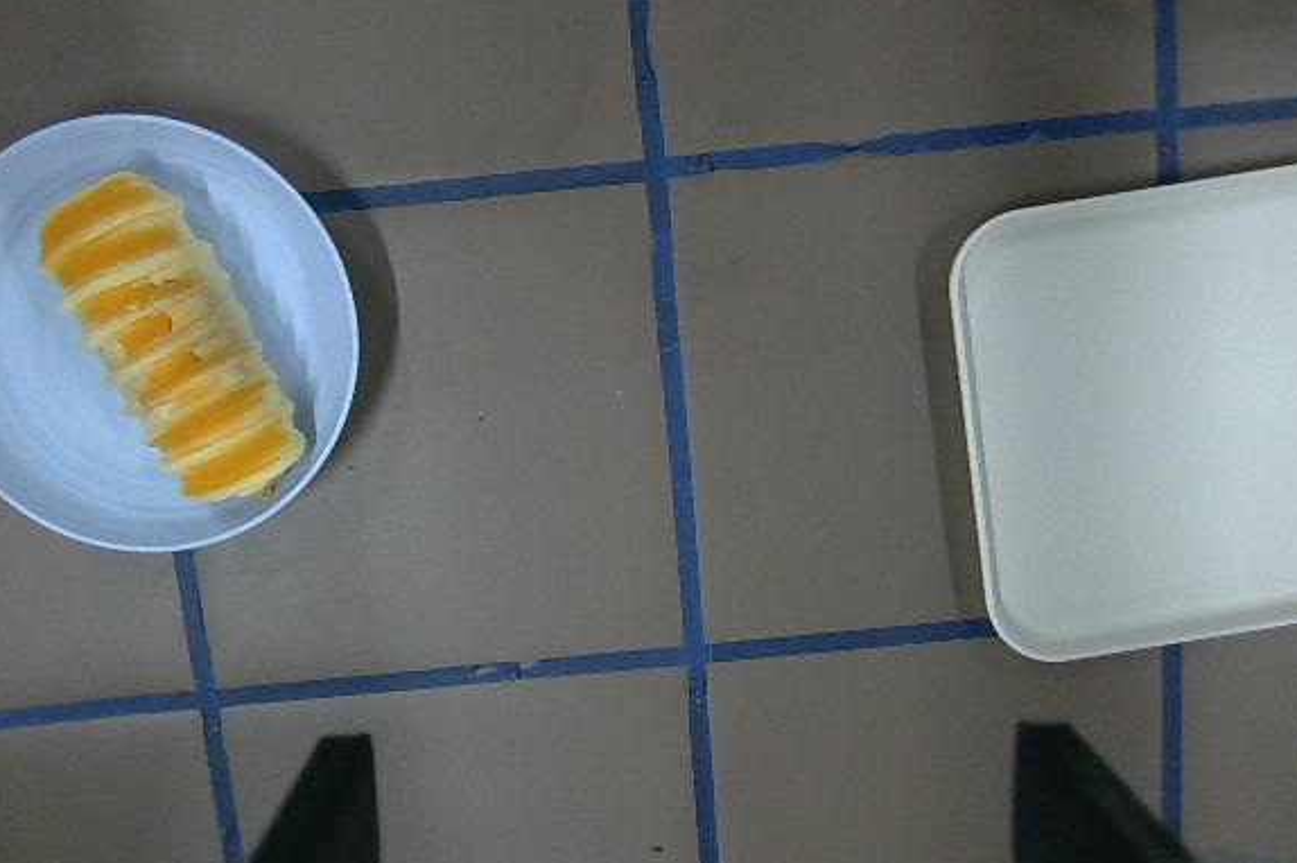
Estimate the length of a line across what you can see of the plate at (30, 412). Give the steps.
Physical span: about 20.0 cm
Edges: (137, 116), (137, 550)
Span in pixels = 550 - 116 = 434 px
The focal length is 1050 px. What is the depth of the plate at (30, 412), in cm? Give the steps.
Depth = focal length * physical span / span in pixels = 1050 * 20.0 / 434 = 48.4 cm
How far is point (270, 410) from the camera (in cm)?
47.2
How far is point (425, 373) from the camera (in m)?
0.505
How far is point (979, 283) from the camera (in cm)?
49.6
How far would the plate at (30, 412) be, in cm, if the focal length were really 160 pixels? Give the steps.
Depth = focal length * physical span / span in pixels = 160 * 20.0 / 434 = 7.4 cm
